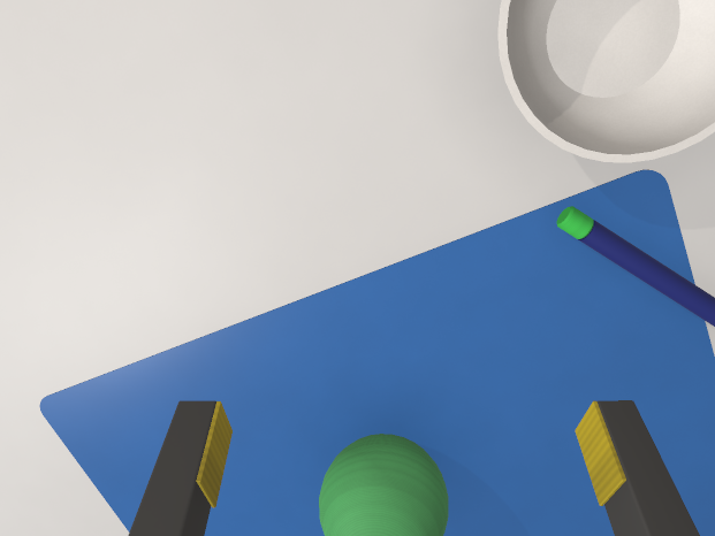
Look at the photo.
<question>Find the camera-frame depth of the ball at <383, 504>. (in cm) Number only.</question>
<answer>21.2</answer>
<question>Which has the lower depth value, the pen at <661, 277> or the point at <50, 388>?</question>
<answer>pen at <661, 277></answer>
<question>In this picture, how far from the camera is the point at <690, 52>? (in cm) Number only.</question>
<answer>17.6</answer>
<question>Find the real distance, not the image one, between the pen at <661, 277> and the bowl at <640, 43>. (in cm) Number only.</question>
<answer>9.8</answer>
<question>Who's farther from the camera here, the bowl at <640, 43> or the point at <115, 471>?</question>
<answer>point at <115, 471></answer>
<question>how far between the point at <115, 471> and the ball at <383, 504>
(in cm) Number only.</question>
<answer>18.6</answer>
